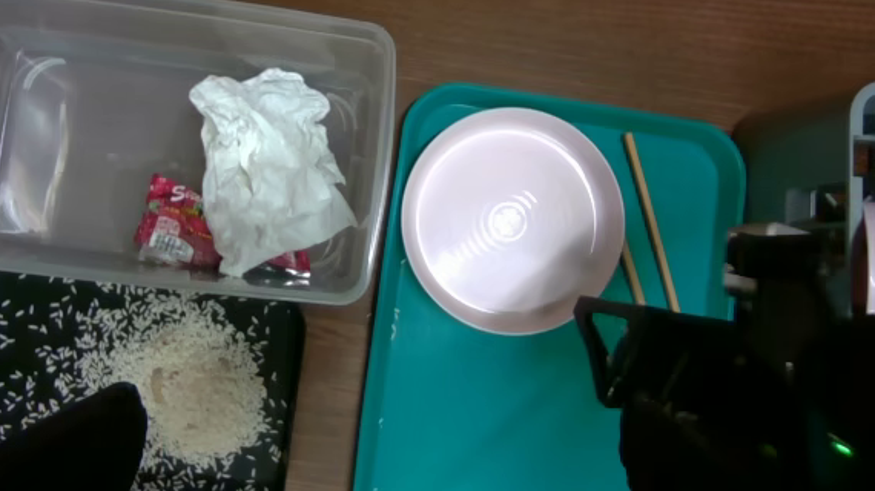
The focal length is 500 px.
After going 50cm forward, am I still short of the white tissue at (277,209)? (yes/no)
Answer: No.
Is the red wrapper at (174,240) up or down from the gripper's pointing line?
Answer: Down.
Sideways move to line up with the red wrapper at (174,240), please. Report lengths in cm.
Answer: 16.0cm left.
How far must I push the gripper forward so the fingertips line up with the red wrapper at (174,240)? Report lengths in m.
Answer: About 0.265m.
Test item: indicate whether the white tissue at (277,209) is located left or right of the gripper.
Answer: Left.
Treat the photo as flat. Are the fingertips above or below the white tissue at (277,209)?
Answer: Below.
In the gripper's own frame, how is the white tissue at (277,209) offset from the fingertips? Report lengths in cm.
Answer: 8.1cm left, 7.6cm down, 27.5cm forward.
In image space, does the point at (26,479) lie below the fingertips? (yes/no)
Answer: Yes.
